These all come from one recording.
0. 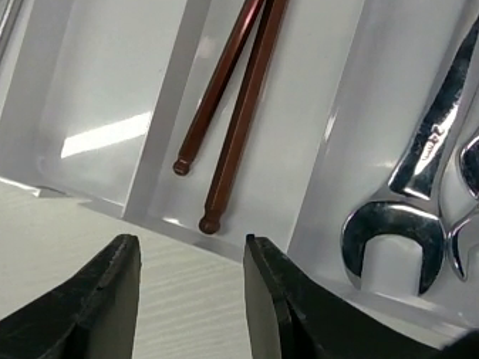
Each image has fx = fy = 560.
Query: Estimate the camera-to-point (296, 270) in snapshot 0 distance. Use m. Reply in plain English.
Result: Somewhere near 0.117 meters.
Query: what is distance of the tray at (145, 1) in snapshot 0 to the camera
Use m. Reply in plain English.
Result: Its depth is about 0.299 meters.
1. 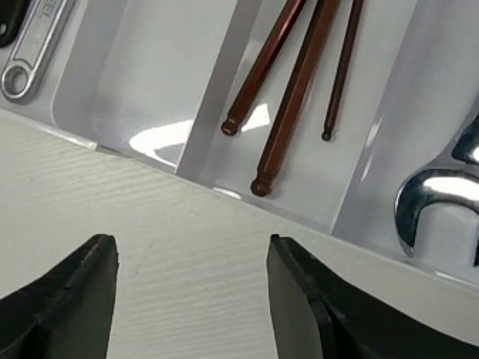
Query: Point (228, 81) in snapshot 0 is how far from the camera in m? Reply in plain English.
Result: I'd estimate 0.287 meters.
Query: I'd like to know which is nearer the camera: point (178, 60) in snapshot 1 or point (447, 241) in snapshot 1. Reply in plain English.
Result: Closer: point (447, 241) in snapshot 1
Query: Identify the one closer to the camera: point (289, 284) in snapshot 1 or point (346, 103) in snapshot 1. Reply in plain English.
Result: Point (289, 284) in snapshot 1, I think.
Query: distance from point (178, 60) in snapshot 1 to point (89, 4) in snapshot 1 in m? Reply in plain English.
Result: ~0.056 meters
